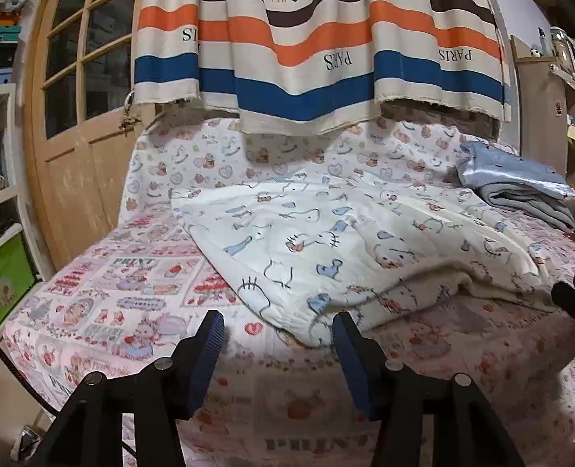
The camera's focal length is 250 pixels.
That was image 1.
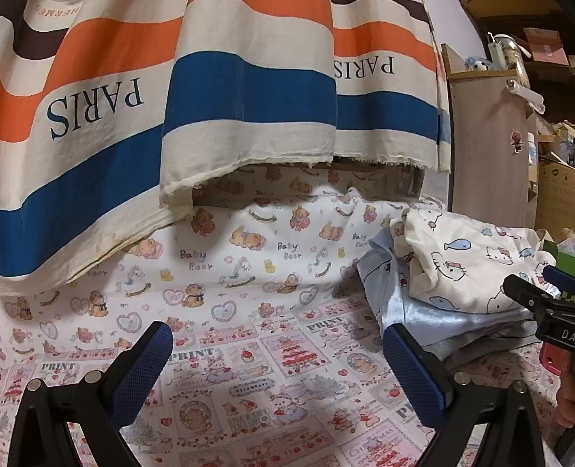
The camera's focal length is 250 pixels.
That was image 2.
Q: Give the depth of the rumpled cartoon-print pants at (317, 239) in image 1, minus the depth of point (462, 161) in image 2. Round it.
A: -26 centimeters.
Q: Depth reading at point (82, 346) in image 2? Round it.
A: Approx. 21 centimeters.
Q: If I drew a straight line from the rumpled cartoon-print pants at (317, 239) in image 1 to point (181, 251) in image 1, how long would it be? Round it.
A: Approx. 13 centimeters.
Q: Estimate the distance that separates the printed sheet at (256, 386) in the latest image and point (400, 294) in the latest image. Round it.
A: Approx. 17 centimeters.
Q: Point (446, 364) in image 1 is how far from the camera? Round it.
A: Approx. 10 centimeters.
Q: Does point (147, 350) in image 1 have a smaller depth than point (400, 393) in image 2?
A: Yes.
